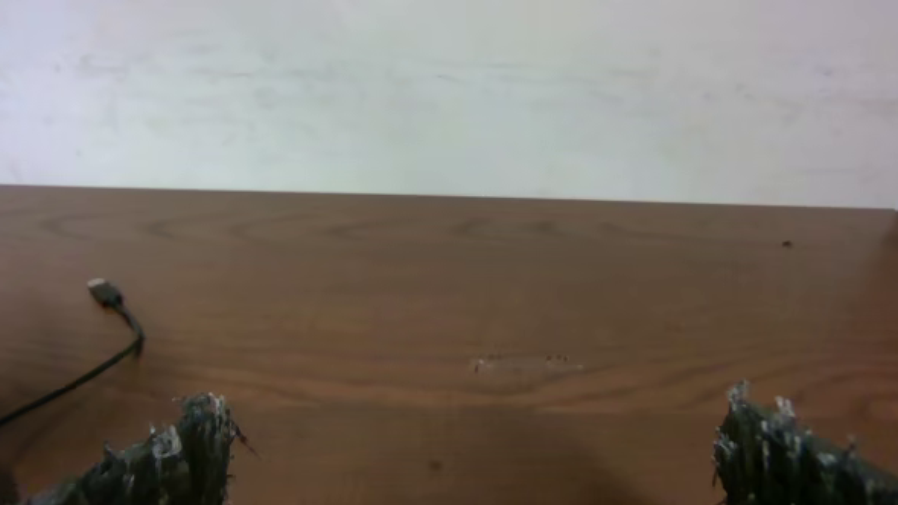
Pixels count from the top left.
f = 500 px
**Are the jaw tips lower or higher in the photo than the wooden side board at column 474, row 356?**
Lower

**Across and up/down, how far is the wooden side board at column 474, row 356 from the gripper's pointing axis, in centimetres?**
Right 0.8 centimeters, down 13.8 centimeters

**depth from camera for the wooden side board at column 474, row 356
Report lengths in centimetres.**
~36.5 centimeters

